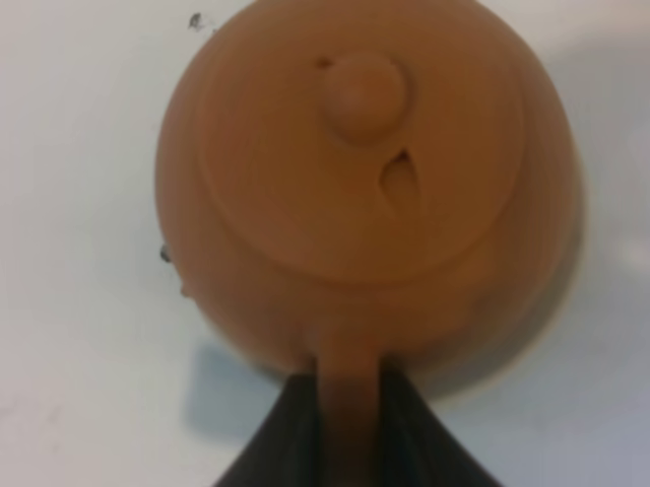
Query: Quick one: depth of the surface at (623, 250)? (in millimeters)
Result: Around 168 millimeters
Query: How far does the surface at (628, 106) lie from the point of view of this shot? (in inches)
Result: Around 6.9 inches
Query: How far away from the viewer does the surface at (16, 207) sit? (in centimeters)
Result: Around 18.4 centimeters
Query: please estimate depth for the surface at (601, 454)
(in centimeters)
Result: Around 15.9 centimeters
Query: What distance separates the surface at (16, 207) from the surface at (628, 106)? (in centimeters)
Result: Around 17.8 centimeters
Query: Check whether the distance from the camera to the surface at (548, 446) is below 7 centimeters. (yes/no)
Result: No
